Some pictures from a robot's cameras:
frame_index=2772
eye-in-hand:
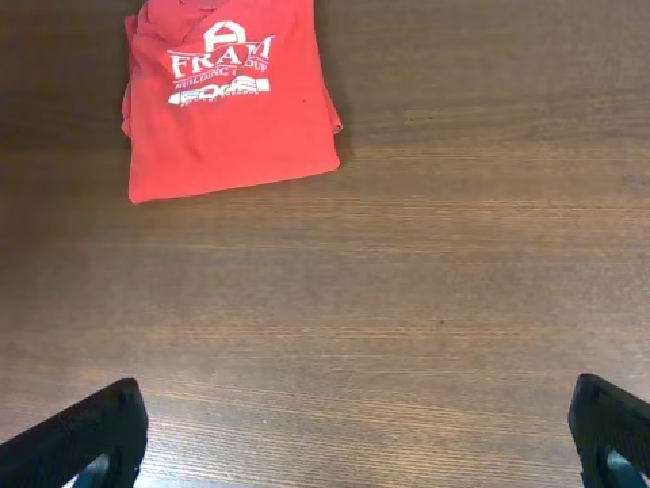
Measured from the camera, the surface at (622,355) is 31 centimetres away.
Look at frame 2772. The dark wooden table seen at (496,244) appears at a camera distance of 35 centimetres.
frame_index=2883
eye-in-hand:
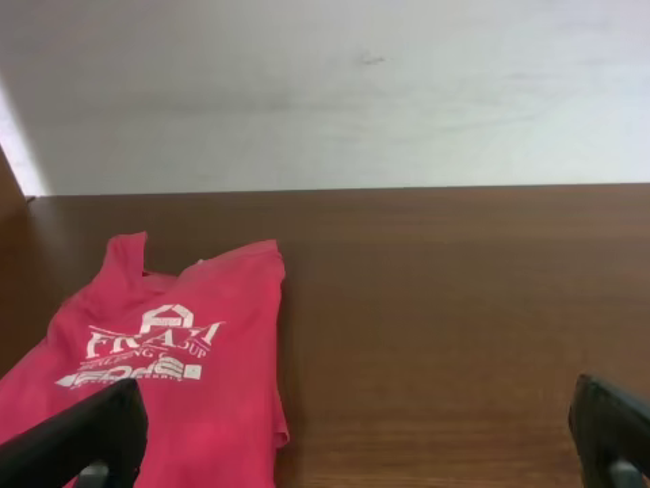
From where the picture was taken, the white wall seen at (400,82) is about 55 centimetres away.
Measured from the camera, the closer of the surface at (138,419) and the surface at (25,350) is the surface at (138,419).
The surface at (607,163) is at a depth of 56 centimetres.
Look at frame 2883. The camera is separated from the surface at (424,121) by 57 centimetres.
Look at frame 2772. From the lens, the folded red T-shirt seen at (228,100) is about 39 centimetres away.
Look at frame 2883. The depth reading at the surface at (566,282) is 40 centimetres.
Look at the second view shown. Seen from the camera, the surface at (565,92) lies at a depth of 53 centimetres.
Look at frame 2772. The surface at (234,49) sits 41 centimetres from the camera.
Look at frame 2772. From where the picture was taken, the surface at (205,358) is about 37 centimetres away.
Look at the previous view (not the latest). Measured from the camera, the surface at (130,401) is 9 centimetres away.
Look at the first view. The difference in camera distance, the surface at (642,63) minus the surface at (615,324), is 5 centimetres.
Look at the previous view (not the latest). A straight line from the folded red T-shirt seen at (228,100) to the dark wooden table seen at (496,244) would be 26 centimetres long.
